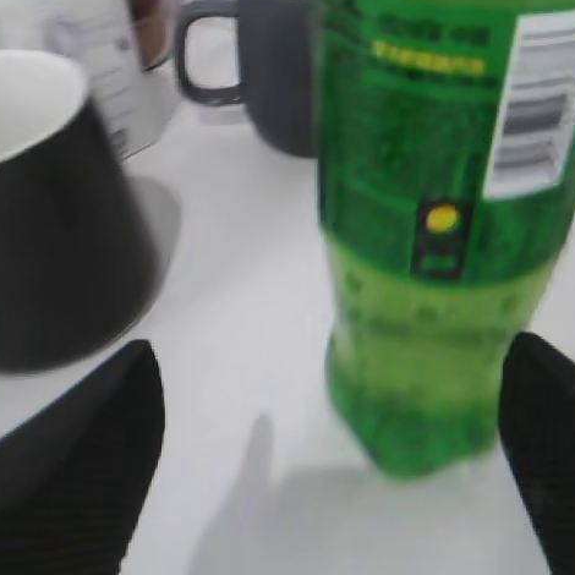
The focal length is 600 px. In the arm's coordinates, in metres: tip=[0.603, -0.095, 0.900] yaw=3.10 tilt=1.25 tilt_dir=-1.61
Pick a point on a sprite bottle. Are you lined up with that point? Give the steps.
Sprite bottle: pixel (459, 207)
Spot straight below the gripper: (339, 527)
Gap right in the image ≈ 0.023 m
Gap up in the image ≈ 0.015 m
Image right, in the arm's axes = (cos(yaw), sin(yaw)) = (cos(3.10), sin(3.10)) = (-0.999, 0.042)
Image up, in the arm's axes = (-sin(yaw), cos(yaw)) = (-0.042, -0.999)
Move = gap right × image right + gap up × image up = 0.023 × (-0.999, 0.042) + 0.015 × (-0.042, -0.999) = (-0.024, -0.014) m
Target = tip + move = (0.603, -0.095) + (-0.024, -0.014) = (0.579, -0.109) m
Distance to move = √((-0.024)² + (-0.014)²) = 0.028 m
Lined up (within 0.02 m)? 0.028 ≥ 0.02, so no
